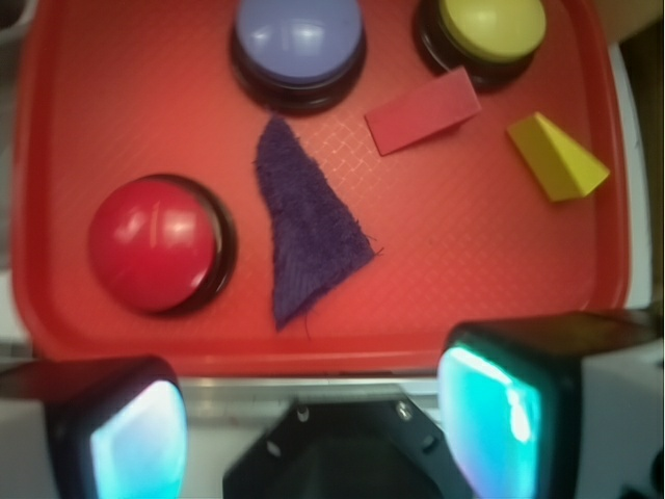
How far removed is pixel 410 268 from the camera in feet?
0.731

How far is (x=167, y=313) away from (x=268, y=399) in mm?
82

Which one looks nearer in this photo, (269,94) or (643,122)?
(269,94)

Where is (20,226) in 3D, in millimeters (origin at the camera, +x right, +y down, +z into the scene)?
(-181, -17, 195)

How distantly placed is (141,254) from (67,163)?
0.095 m

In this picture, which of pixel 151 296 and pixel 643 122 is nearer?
pixel 151 296

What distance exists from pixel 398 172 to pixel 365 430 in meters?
0.162

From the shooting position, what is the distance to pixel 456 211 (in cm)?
22.5

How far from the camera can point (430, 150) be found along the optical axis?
225 mm

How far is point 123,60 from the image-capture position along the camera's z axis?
0.214 m

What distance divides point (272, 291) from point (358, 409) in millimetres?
88

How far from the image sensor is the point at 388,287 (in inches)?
8.73

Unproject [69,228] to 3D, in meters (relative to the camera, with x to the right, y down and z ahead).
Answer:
(-0.157, -0.017, 0.210)

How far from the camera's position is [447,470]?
19.9 cm

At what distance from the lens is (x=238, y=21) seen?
18.9 centimetres

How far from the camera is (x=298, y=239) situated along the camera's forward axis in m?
0.208

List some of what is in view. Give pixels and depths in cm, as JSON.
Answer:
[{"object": "yellow button", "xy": [490, 29], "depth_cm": 19.3}, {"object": "purple button", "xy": [298, 43], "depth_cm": 18.8}, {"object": "flat pink-red rectangle", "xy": [423, 110], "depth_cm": 21.1}, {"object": "yellow wedge block", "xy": [556, 158], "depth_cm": 20.6}, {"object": "red button", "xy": [154, 244], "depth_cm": 17.9}]
